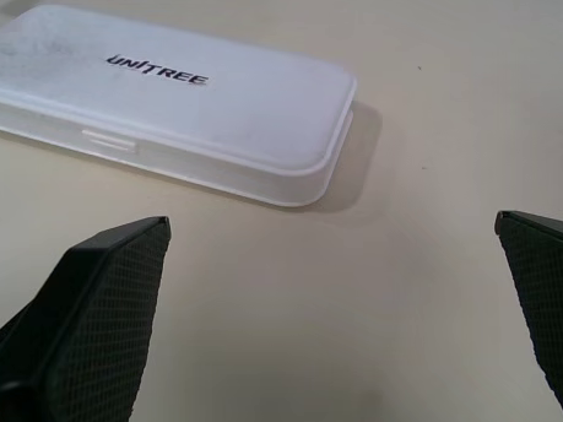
I'd like the distance from the camera to the point at [275, 135]. Measure in m.
0.190
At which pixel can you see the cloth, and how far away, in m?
No cloth in this image
Point to the white box.
[157, 103]
